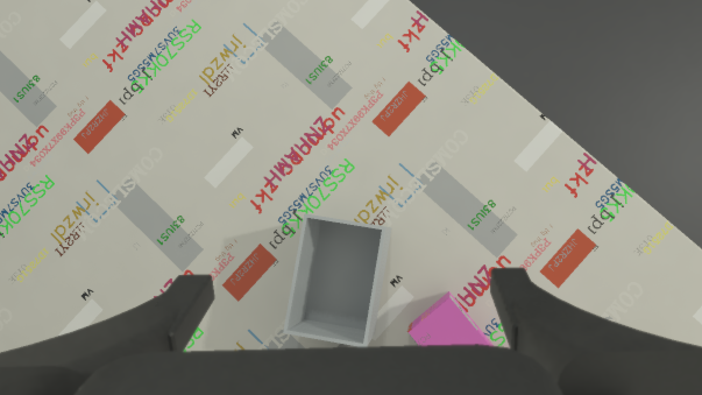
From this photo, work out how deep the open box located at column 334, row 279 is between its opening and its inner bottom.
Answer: approximately 45 millimeters
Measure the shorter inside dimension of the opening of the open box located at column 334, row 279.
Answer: approximately 50 millimeters
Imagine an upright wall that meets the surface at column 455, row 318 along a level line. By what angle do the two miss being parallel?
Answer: approximately 90 deg
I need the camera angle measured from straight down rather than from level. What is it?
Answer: approximately 10 deg
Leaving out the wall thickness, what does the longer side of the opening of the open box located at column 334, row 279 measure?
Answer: approximately 73 millimeters
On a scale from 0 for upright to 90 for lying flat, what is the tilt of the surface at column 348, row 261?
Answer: approximately 90 deg
